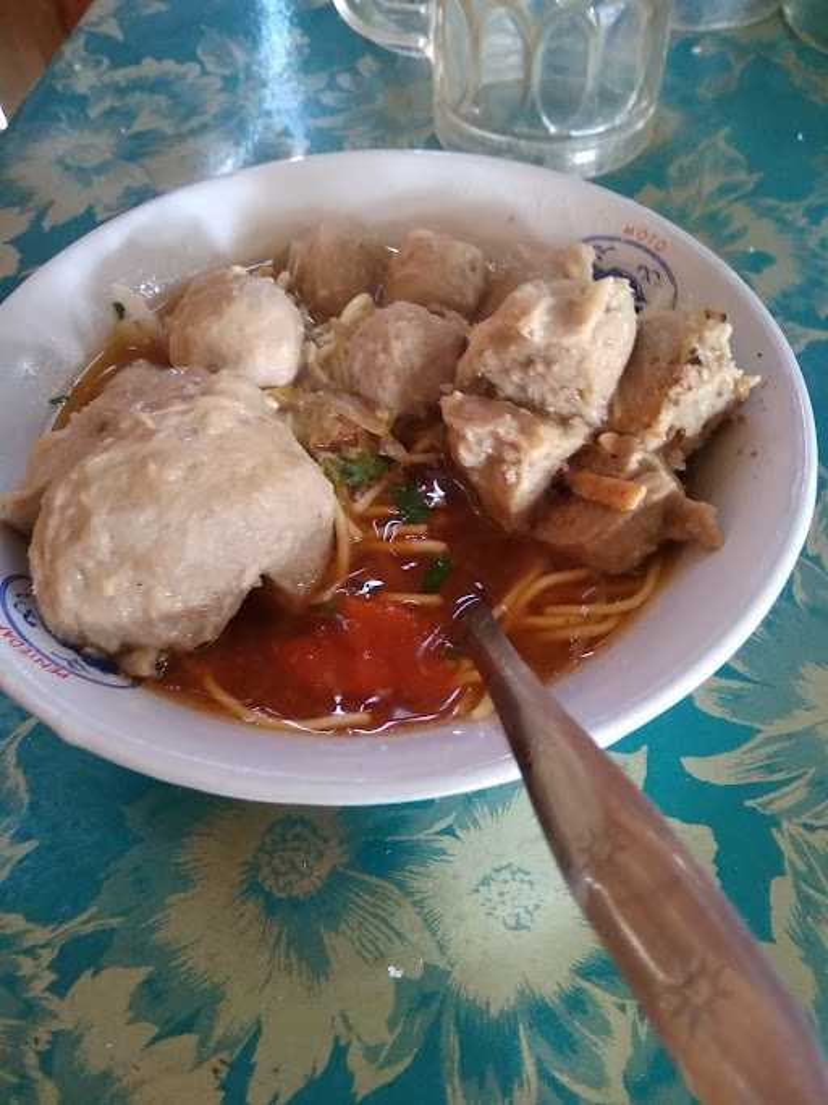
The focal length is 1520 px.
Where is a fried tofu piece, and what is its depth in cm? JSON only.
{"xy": [555, 348], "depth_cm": 36.1}
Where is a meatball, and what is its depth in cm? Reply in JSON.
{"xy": [178, 526], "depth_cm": 33.6}
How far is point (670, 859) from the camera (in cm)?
25.7
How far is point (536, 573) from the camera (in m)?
0.376
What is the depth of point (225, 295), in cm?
39.3
